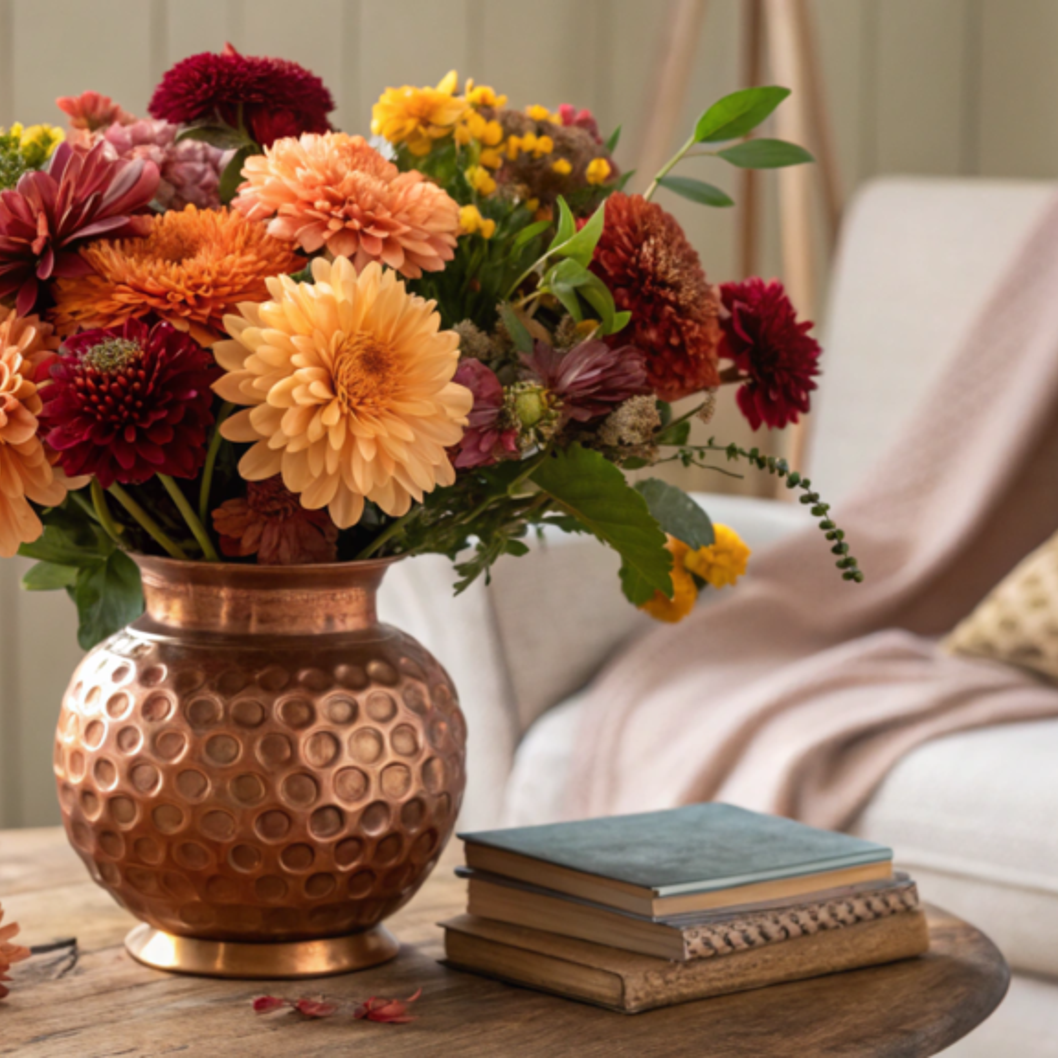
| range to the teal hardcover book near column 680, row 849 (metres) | 1.49 |
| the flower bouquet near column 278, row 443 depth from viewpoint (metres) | 1.28 |
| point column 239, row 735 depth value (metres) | 1.38 |
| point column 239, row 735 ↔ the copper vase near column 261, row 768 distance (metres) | 0.02 |
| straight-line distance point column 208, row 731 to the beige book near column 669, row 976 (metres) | 0.26 |
